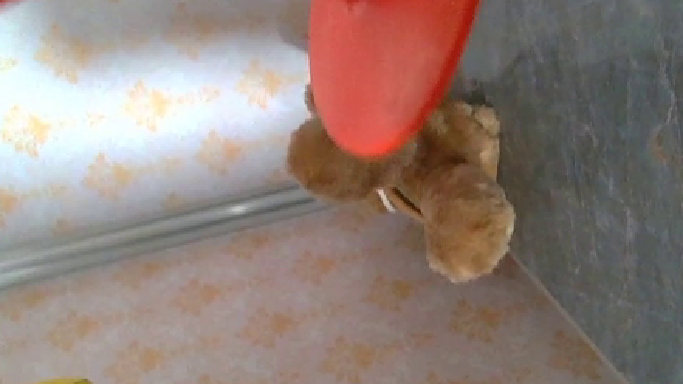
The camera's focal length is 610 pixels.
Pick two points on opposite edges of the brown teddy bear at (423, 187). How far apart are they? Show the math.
Actual size ≈ 13.8 cm
Edges: (299, 181), (505, 192)
Size in the image = √((505 - 299)² + (192 - 181)²) = 206 px
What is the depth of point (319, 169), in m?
0.399
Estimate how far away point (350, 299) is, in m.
0.610
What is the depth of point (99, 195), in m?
0.688
